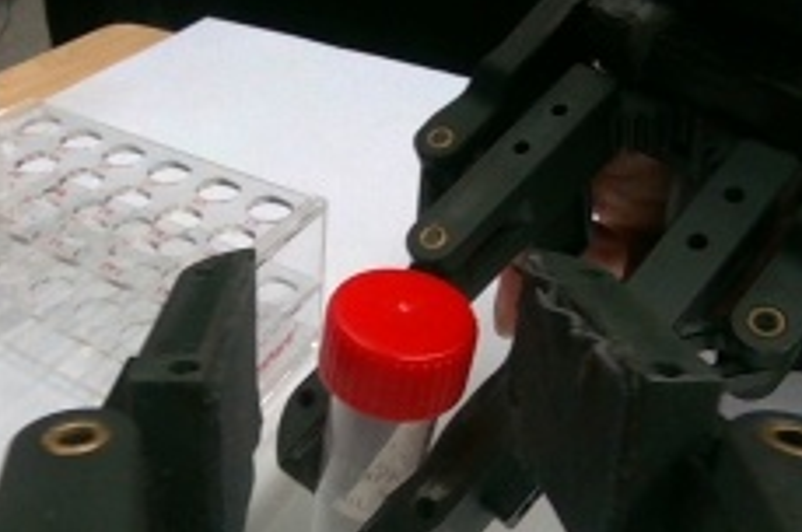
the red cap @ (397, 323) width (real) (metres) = 0.020
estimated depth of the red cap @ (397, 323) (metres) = 0.102
